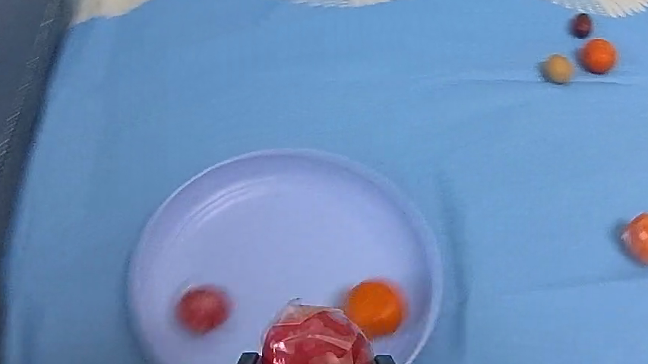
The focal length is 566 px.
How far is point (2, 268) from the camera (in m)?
0.356
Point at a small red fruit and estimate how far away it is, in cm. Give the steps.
Position in the image: (202, 308)
Edges: (178, 324), (226, 293)
Size in the image = sqrt((226 - 178)^2 + (324 - 293)^2) = 57 px
True size ≈ 3.6 cm
Distance = focal length * true size / size in the image = 566 * 3.6 / 57 = 35.7 cm
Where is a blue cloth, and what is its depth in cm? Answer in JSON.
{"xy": [489, 149], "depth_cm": 44.6}
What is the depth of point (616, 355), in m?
0.349
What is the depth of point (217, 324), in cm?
34.7
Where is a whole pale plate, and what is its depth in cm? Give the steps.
Position in the image: (261, 210)
Edges: (126, 281), (434, 246)
Size in the image = sqrt((434 - 126)^2 + (281 - 246)^2) = 310 px
True size ≈ 20.1 cm
Distance = focal length * true size / size in the image = 566 * 20.1 / 310 = 36.7 cm
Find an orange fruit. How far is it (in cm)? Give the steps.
Position in the image: (375, 306)
Edges: (357, 284), (398, 328)
Size in the image = sqrt((398 - 357)^2 + (328 - 284)^2) = 60 px
True size ≈ 3.7 cm
Distance = focal length * true size / size in the image = 566 * 3.7 / 60 = 34.9 cm
